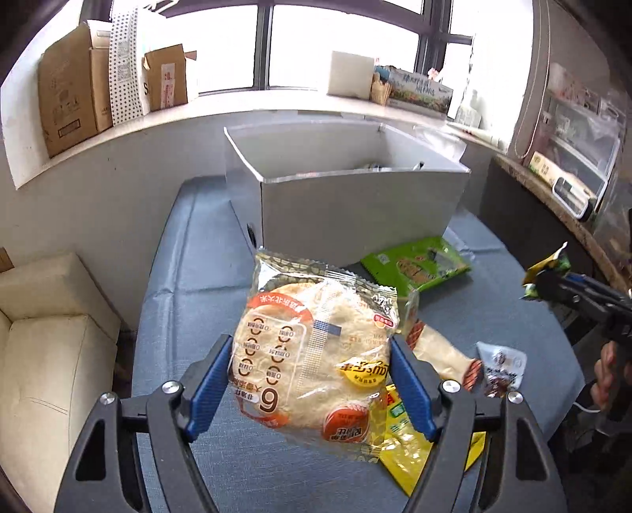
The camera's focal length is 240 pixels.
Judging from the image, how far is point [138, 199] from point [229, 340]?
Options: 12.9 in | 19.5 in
19.5 in
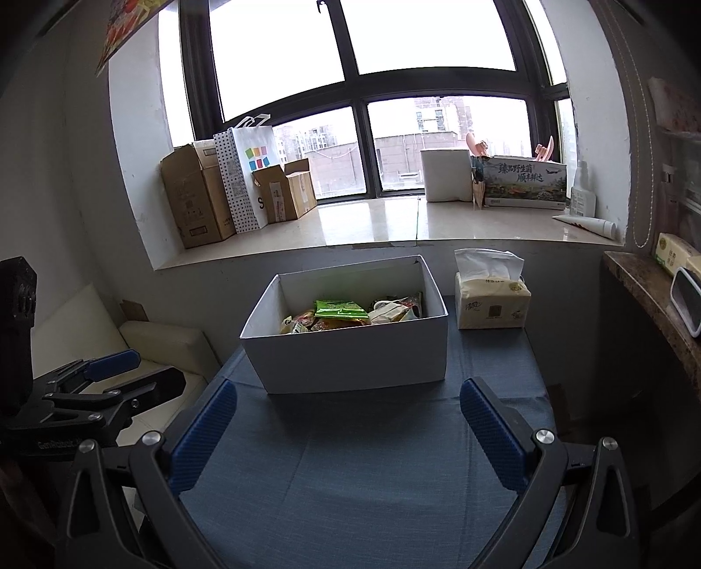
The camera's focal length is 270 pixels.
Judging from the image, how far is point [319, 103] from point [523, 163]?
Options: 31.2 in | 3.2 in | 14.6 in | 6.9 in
31.2 in
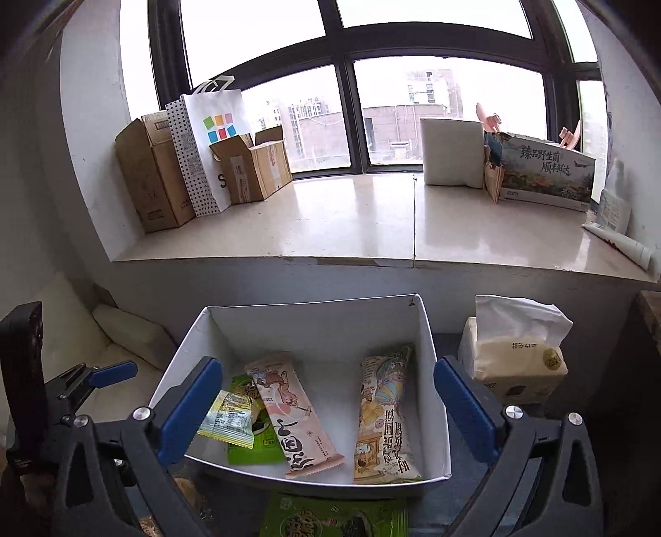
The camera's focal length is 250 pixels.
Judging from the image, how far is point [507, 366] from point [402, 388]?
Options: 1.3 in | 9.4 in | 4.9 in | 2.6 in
4.9 in
